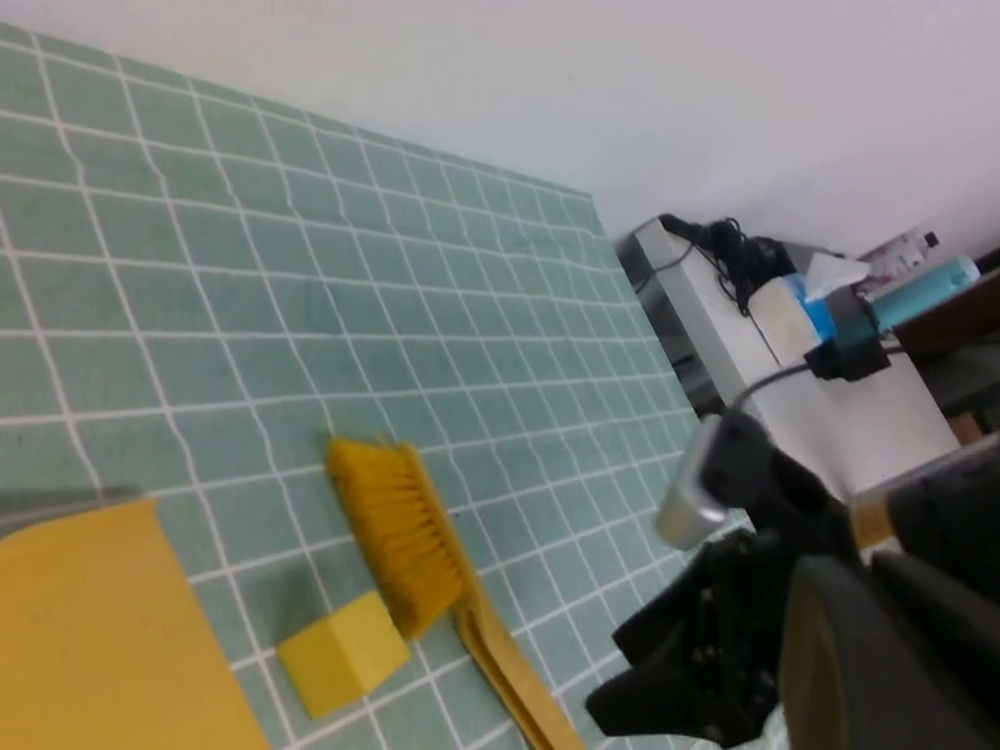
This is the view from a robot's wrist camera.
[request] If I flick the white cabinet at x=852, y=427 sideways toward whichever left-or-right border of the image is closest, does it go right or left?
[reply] right
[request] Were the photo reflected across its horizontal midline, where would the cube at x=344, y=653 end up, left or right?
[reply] left
